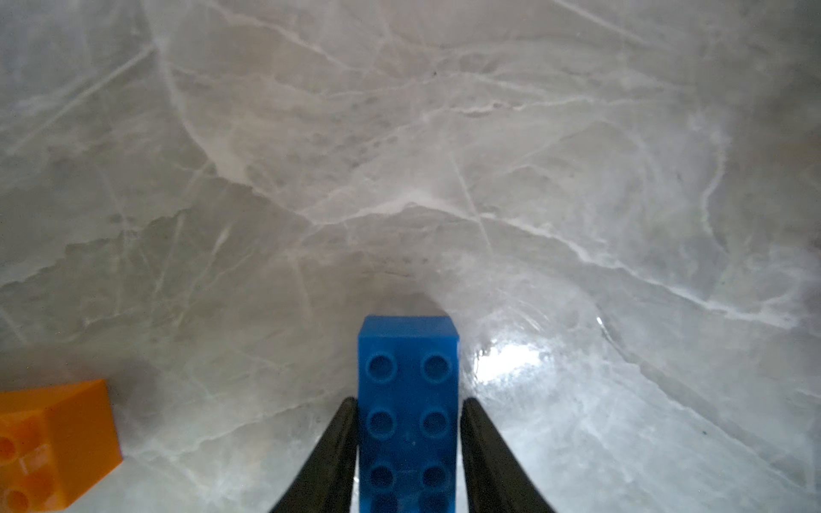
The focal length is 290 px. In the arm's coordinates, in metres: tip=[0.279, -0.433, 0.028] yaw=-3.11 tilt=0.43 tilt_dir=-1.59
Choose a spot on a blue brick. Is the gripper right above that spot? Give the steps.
Blue brick: at (409, 348)
Going straight down, the gripper lands at: (409, 415)
Error right in the picture ≈ 0.000 m
Error up in the picture ≈ 0.025 m
Picture right, in the arm's axes = (cos(yaw), sin(yaw)) = (cos(-3.11), sin(-3.11)) = (-1.000, -0.032)
Picture up, in the arm's axes = (-sin(yaw), cos(yaw)) = (0.032, -1.000)
Move = error right * picture right + error up * picture up = 0.000 * (-1.000, -0.032) + 0.025 * (0.032, -1.000) = (0.001, -0.025) m
New position = tip + move = (0.279, -0.433) + (0.001, -0.025) = (0.280, -0.458) m
Distance to move = sqrt(0.001^2 + (-0.025)^2) = 0.025 m
Lined up (within 0.02 m)? 0.025 >= 0.02, so no
